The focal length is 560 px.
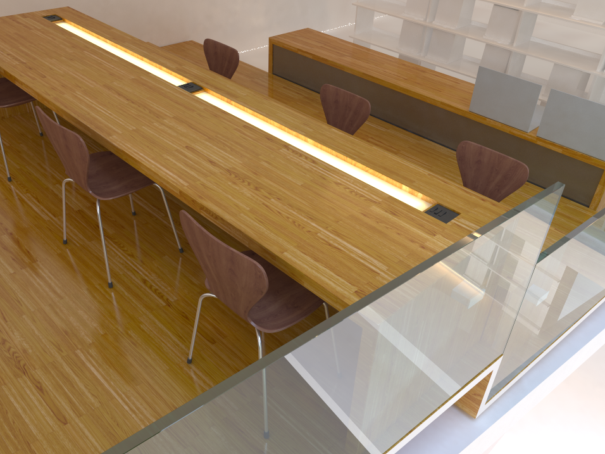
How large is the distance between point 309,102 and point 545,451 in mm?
3631

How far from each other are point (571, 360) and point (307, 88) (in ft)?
10.8

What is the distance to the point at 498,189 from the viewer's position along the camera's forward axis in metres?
2.79

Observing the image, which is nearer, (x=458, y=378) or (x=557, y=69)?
(x=458, y=378)

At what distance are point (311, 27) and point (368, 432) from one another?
6572 mm

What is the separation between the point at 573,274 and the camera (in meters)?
2.31

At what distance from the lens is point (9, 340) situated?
212cm

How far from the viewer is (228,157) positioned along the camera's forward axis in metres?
2.11

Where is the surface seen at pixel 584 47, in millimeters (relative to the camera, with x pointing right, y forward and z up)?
(3786, 7529, 2413)

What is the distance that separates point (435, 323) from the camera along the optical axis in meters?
1.56

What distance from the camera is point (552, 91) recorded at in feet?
11.7

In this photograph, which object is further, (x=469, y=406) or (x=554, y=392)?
(x=554, y=392)

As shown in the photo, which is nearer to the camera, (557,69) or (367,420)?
(367,420)

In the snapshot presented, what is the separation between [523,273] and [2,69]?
2540 millimetres

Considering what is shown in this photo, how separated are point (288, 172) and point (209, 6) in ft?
15.5

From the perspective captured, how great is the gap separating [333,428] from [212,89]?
1.75m

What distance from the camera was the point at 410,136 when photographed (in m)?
4.42

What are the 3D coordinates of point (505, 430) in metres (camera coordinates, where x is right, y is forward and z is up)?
(0.94, 2.60, -0.94)

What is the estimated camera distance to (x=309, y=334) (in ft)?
3.83

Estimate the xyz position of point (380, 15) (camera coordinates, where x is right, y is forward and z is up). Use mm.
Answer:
(1150, 8266, 3108)

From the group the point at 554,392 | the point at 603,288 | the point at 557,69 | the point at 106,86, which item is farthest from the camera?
the point at 554,392

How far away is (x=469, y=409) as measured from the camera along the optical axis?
2360 mm

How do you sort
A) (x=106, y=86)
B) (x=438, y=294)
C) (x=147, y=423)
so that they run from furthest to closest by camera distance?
1. (x=106, y=86)
2. (x=147, y=423)
3. (x=438, y=294)
